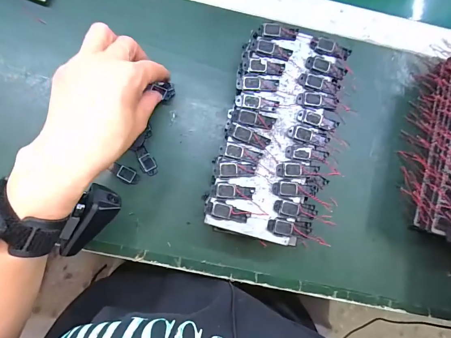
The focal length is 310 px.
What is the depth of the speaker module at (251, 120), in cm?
28.6
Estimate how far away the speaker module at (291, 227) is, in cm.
28.2
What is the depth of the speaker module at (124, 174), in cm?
33.3
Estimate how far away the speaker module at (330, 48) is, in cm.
29.7
